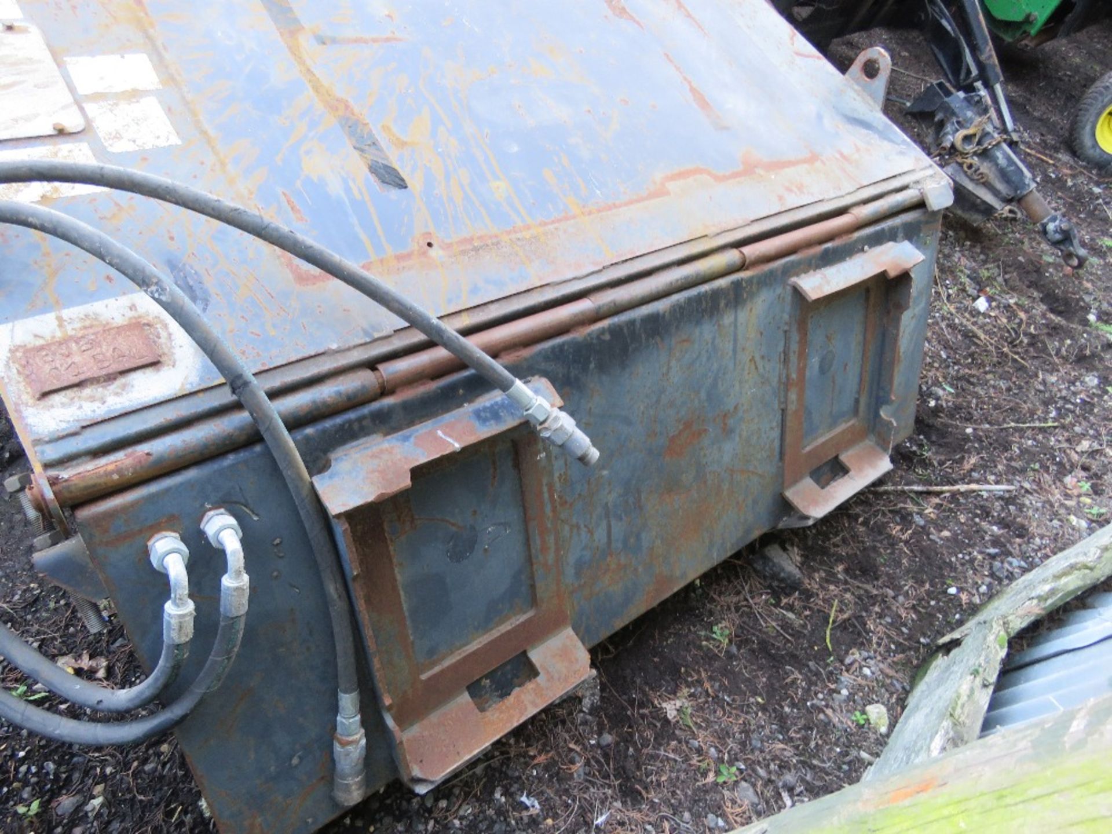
how wide is the hydraulic hose fitting located at x=349, y=752, more than 2 inches?
No
depth from camera for the hydraulic hose fitting located at x=349, y=752
(Unit: inches)
Approximately 37.6 inches
